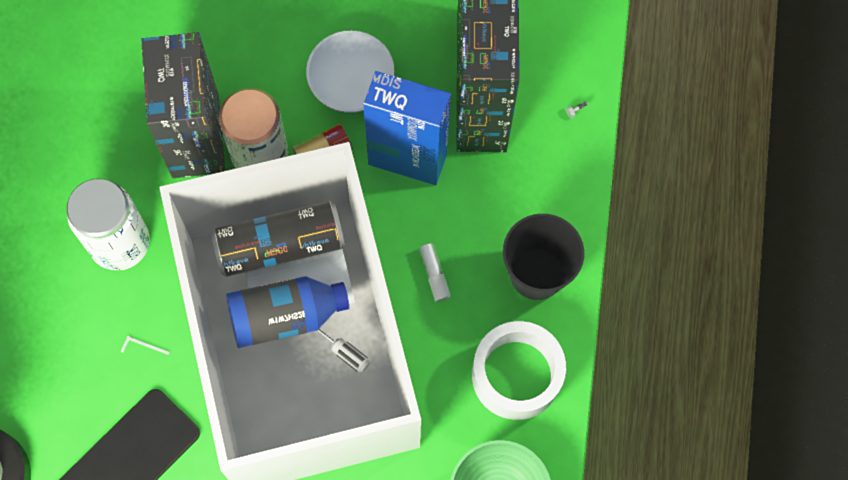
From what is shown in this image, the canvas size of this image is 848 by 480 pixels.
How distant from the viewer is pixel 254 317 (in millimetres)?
1514

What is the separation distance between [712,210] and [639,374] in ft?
0.986

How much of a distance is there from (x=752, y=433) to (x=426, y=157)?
90.7 centimetres

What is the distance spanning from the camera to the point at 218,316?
5.408 ft

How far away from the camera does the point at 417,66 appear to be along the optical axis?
174.3cm

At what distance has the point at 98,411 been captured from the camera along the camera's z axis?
1.619 metres

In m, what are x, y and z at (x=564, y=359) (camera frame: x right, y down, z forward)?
(0.151, 0.129, 1.591)

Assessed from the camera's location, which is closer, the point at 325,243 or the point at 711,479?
the point at 325,243

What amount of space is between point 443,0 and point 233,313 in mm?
495

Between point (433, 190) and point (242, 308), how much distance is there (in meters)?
0.298

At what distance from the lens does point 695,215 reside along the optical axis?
7.844ft

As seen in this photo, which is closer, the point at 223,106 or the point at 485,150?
the point at 223,106

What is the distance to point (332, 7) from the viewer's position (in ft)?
5.789

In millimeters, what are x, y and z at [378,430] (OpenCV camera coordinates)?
(-44, 186, 1444)

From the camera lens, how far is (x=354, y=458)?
156.7 centimetres

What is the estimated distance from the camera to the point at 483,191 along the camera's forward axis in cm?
169.8

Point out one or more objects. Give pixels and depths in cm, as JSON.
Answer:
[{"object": "battery", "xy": [434, 273], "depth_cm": 164.9}, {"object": "box", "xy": [486, 73], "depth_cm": 151.2}]

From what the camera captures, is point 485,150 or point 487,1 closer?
point 487,1
